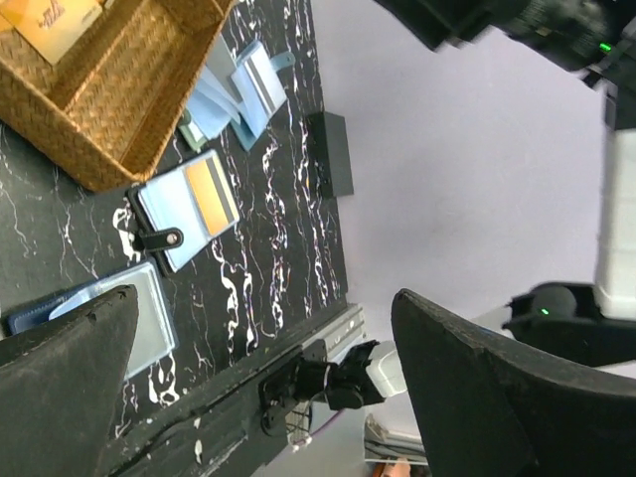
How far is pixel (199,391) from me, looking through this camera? 0.490 meters
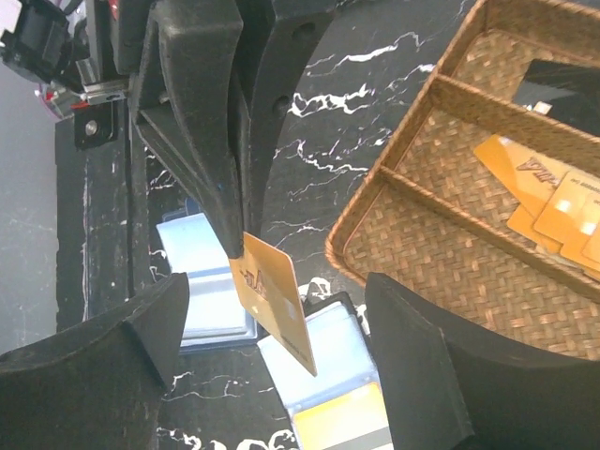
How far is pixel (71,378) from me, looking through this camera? 0.065 meters
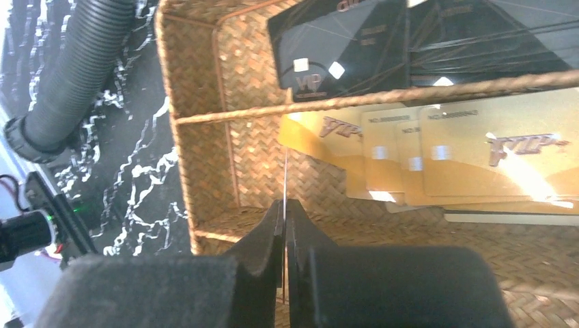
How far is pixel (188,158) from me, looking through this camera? 0.220 meters
